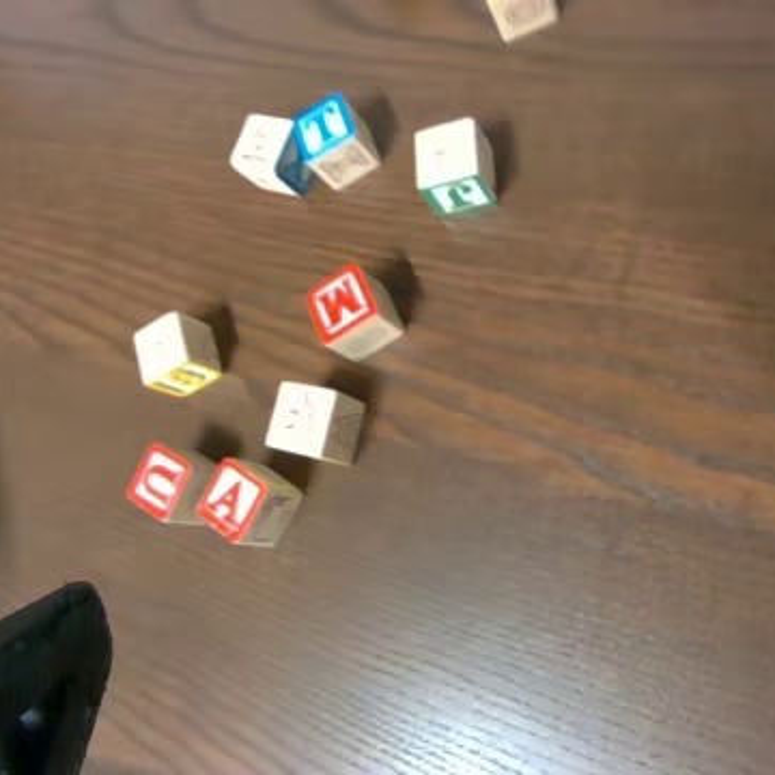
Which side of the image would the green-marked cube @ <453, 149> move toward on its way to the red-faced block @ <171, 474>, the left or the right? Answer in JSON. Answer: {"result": "left"}
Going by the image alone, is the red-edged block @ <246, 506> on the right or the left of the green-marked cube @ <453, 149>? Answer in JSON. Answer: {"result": "left"}
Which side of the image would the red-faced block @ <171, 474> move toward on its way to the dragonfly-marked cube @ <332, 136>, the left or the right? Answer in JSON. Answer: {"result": "right"}
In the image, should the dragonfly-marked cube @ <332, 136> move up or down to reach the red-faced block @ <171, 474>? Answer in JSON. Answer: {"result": "down"}
